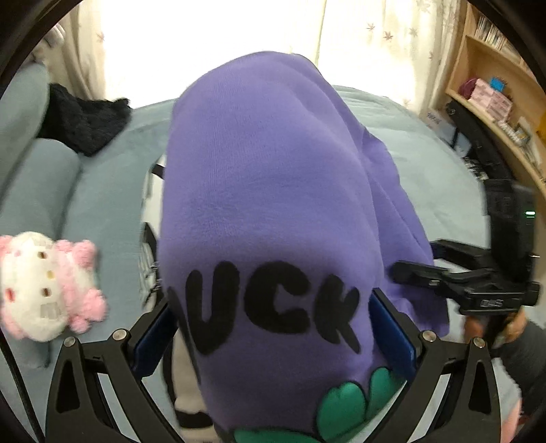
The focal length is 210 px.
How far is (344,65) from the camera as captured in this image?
0.682m

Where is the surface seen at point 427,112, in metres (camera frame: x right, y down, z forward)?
(0.930, -0.715, 0.840)

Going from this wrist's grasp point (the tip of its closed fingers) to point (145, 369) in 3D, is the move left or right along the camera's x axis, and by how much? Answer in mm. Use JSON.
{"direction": "left", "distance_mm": 50}

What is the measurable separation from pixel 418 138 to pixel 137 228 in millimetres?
877

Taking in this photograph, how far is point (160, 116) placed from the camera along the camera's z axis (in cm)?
54.2

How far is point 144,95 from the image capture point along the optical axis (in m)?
0.565

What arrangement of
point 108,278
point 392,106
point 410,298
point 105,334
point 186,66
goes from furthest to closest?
point 392,106
point 186,66
point 108,278
point 105,334
point 410,298

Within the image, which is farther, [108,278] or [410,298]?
[108,278]

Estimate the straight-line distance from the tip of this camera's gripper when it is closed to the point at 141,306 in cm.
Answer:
23.4

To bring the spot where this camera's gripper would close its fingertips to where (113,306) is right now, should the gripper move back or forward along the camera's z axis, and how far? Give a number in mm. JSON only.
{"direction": "forward", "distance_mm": 112}

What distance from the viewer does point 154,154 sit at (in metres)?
0.427

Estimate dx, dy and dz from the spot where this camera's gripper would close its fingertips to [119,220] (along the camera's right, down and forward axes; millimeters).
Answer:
(-292, -57, 196)

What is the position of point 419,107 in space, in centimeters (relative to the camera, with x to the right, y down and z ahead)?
(80.2, -68.0, 78.1)

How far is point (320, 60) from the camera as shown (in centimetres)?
65.8

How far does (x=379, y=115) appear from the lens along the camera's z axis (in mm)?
614

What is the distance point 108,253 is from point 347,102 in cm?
85.0

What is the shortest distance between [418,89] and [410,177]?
0.789m

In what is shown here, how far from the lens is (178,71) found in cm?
55.1

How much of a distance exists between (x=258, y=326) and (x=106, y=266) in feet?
1.149

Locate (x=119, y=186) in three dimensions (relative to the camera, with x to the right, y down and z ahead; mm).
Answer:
(-337, -100, 371)

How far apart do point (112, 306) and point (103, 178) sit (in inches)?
13.13

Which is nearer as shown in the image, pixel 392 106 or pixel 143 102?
pixel 143 102

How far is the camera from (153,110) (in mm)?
573

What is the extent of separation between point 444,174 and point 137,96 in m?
1.102

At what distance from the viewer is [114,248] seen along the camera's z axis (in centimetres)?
29.5

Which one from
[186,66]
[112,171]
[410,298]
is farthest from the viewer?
[186,66]

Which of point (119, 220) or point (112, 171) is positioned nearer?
point (119, 220)
